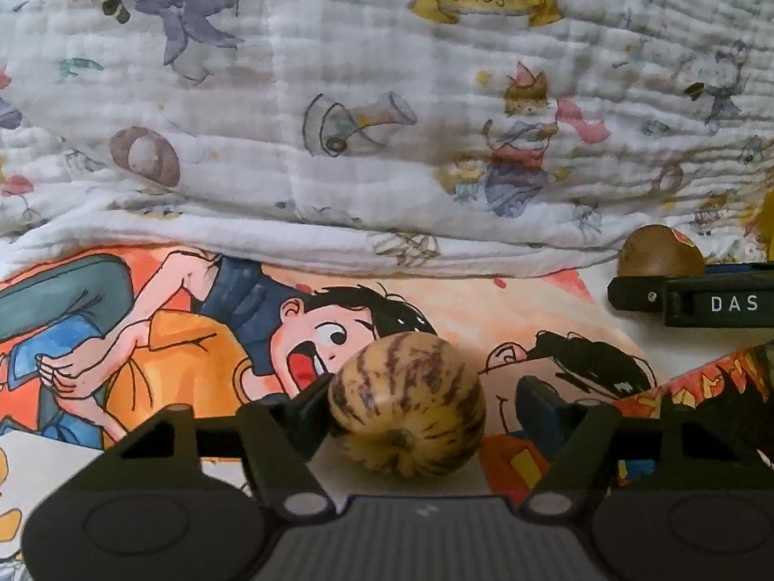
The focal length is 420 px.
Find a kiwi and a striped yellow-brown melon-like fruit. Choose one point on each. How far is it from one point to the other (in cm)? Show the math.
Kiwi: at (656, 248), depth ≈ 23.2 cm
Striped yellow-brown melon-like fruit: at (407, 400), depth ≈ 11.9 cm
Difference across the image ≈ 15.9 cm
Depth difference = 23.2 - 11.9 = 11.3 cm
Distance = √(difference across the image² + depth difference²) = √(15.9² + 11.3²) = 19.5 cm
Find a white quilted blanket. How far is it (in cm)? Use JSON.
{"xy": [431, 83], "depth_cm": 15.8}
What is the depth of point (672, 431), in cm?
8.0
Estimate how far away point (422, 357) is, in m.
0.129
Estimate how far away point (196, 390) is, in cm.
14.6
